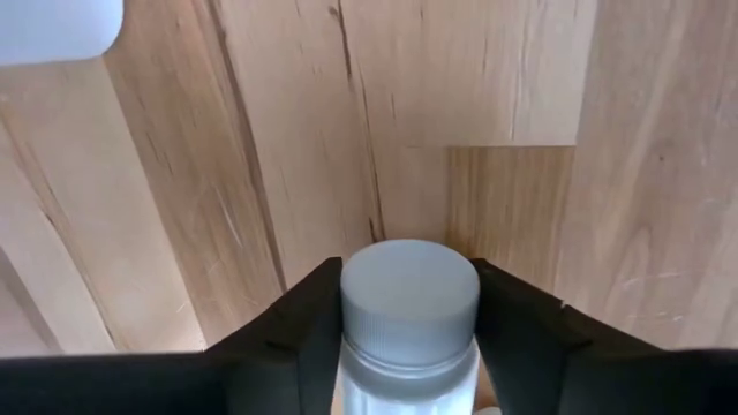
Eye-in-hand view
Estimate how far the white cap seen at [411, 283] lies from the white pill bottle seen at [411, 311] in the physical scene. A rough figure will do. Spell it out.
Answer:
One centimetre
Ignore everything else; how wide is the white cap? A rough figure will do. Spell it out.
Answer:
Three centimetres
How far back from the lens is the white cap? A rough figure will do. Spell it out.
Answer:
Nine centimetres
